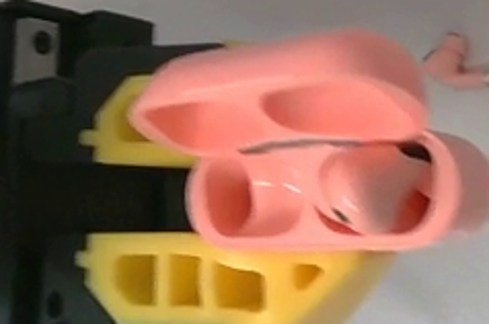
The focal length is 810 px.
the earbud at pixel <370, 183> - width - 1.9 cm
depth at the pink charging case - 14.6 cm
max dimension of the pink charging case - 6.1 cm
